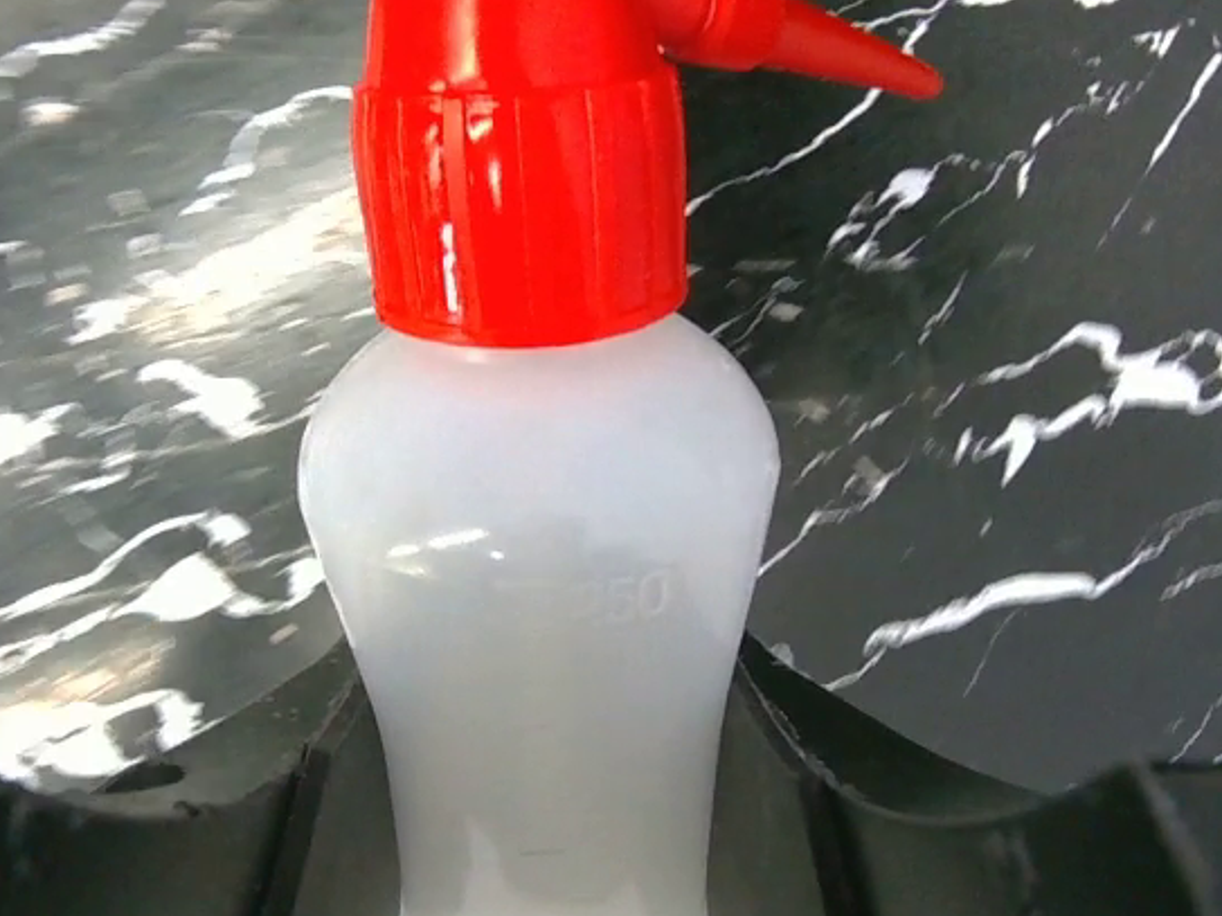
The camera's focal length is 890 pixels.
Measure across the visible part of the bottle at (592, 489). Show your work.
Physical span: about 5.2 cm
Edges: (305, 444), (769, 518)
Apparent span = sqrt((769 - 305)^2 + (518 - 444)^2) = 470 px
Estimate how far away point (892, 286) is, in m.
0.158
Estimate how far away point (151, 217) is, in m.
0.154
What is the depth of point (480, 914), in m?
0.108
